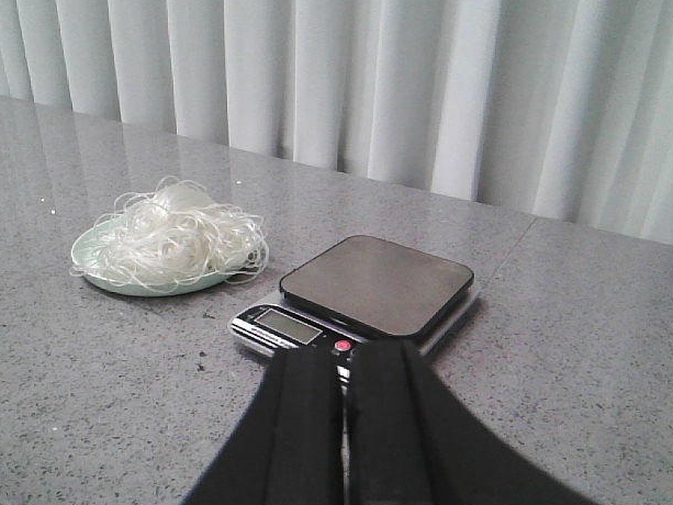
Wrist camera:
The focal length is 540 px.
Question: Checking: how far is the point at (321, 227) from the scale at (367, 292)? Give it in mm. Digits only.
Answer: 216

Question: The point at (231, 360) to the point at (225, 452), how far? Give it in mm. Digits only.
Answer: 372

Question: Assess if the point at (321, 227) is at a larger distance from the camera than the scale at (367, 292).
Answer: yep

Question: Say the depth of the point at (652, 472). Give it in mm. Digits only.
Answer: 358

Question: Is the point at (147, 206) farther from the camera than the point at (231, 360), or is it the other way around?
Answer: point at (147, 206)

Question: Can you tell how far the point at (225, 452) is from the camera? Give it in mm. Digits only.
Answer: 76

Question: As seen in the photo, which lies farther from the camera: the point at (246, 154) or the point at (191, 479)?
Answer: point at (246, 154)

